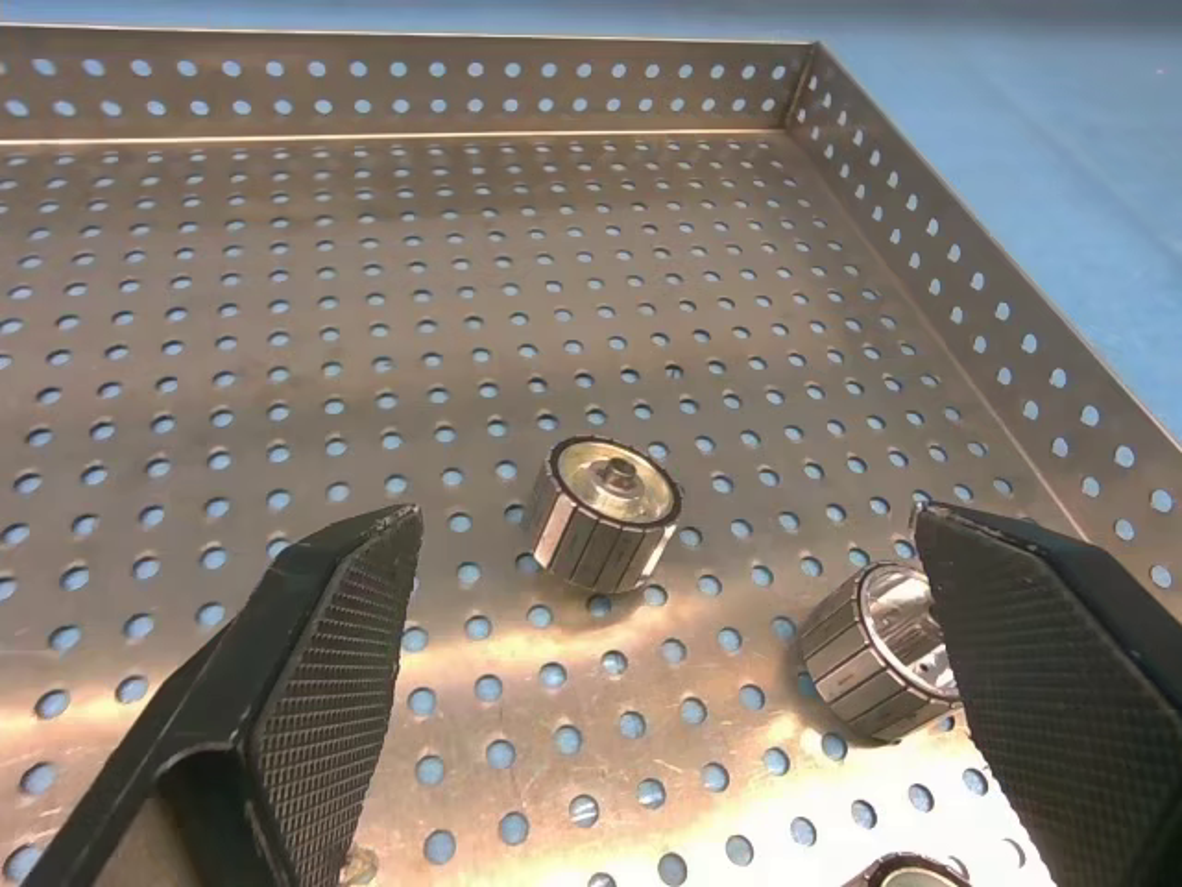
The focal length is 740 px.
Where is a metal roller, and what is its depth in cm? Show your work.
Position in the image: (604, 507)
Edge pixels: (568, 579), (632, 450)
Apparent size = √((632 − 568)² + (579 − 450)²) = 144 px
True size ≈ 3.7 cm
Depth = focal length × true size ÷ apparent size = 740 × 3.7 ÷ 144 = 19.0 cm
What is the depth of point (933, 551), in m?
0.099
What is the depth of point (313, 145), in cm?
30.4
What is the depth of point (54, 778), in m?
0.152
